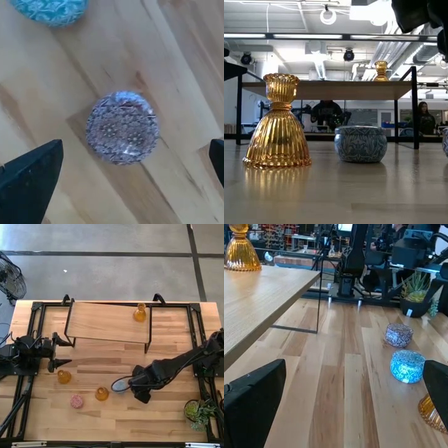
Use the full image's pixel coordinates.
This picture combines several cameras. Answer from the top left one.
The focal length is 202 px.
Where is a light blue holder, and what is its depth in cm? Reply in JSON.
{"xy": [51, 11], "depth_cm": 14.1}
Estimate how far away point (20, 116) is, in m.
0.201
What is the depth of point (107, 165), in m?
0.216
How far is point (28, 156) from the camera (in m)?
0.082
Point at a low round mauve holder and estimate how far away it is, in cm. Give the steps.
Location: (122, 127)
Edge pixels: (100, 99), (144, 157)
Apparent span = √((144 − 100)² + (157 − 99)²) = 73 px
Physical span ≈ 6.2 cm
Depth = focal length × physical span / apparent span = 202 × 6.2 / 73 = 17.2 cm
